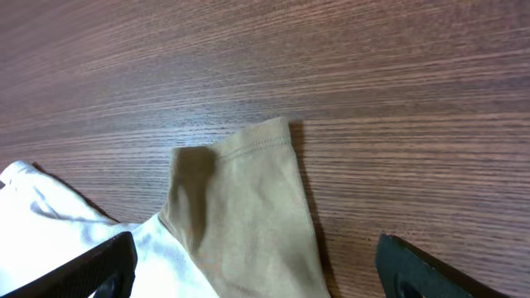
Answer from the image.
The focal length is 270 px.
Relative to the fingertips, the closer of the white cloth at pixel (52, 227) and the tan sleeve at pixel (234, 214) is the tan sleeve.
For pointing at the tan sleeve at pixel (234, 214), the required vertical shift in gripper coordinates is down.
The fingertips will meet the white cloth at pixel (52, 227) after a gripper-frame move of 15.6 cm to the left, 6.4 cm down and 8.2 cm forward.
